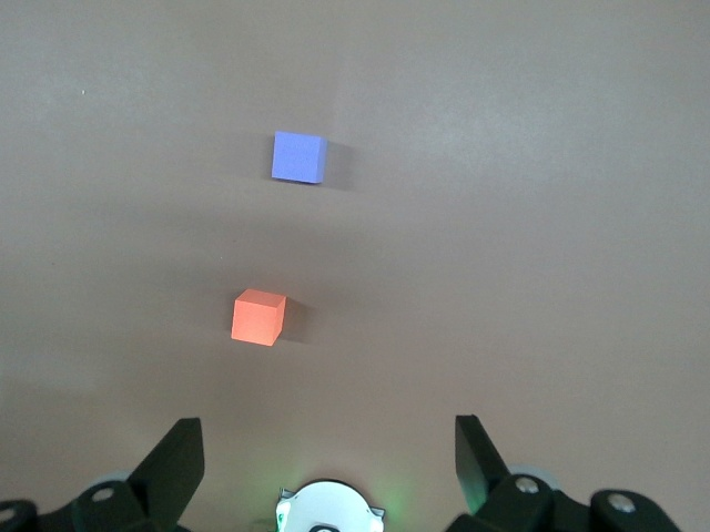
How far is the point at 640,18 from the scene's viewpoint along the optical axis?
0.54m

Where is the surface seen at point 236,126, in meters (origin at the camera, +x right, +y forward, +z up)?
(-0.175, 0.619, 0.204)

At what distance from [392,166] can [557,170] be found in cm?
22.9

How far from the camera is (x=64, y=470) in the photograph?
783 mm

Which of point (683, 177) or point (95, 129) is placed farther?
point (95, 129)

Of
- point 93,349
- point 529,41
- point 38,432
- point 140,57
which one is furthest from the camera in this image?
point 38,432

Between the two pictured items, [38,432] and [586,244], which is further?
[38,432]

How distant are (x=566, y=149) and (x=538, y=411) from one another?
0.40 metres

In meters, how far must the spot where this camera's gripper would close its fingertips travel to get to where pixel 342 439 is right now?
0.60

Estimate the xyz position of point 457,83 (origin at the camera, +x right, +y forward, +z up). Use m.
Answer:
(0.135, 0.579, 0.250)

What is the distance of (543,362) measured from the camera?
0.66 m

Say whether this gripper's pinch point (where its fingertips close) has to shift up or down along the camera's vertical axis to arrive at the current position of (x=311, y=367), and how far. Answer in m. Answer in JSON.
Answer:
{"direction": "down", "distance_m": 0.101}

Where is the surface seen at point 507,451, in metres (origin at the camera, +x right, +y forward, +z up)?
(0.243, 0.693, -0.299)

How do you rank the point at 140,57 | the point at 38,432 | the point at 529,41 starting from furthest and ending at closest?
the point at 38,432 > the point at 140,57 > the point at 529,41

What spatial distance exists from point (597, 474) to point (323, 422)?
45.2 centimetres

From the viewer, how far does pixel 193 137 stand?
62.8 centimetres

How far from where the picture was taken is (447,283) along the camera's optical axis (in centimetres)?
64.1

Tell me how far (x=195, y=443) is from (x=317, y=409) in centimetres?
58.7

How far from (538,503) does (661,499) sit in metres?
0.81

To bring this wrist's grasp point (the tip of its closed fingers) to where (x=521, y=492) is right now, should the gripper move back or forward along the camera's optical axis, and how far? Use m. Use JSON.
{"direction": "back", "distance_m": 0.063}

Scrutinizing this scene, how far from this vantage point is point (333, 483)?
731 mm

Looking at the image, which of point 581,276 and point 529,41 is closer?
point 529,41

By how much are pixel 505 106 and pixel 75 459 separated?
93.4 centimetres

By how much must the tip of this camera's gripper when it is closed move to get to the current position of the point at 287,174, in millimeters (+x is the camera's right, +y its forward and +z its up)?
(-82, 408, 184)

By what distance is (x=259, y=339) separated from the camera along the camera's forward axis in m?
0.62

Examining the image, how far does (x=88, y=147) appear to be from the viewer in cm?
64.5

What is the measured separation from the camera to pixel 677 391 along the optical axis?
25.39 inches
